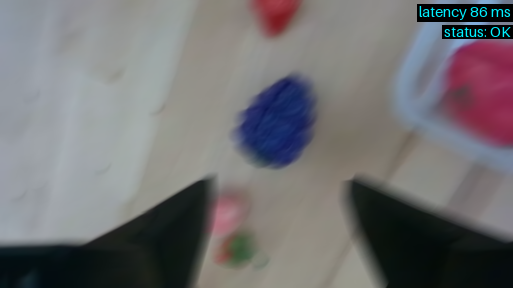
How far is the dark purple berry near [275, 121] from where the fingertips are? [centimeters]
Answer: 6.3
